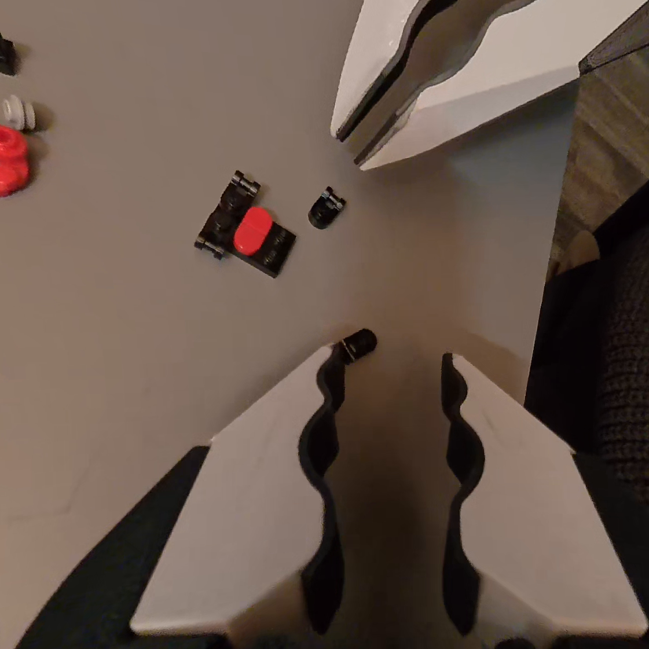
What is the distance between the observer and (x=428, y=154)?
200 mm

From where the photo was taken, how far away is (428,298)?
0.582 ft

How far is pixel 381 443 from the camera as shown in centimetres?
15.1

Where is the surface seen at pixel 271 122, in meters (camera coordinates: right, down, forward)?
(-0.014, -0.065, 0.176)

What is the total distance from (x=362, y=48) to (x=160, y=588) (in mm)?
136

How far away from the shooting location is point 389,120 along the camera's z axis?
0.468 feet

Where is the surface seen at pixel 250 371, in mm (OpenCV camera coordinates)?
(-20, 16, 145)

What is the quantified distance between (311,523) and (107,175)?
0.12 meters

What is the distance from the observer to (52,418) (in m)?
0.12

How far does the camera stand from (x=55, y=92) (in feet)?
0.50

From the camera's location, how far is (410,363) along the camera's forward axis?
16.5cm

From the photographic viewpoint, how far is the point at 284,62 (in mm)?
186

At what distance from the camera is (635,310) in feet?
0.59

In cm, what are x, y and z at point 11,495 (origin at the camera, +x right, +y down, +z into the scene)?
(-7.1, 4.1, 11.7)
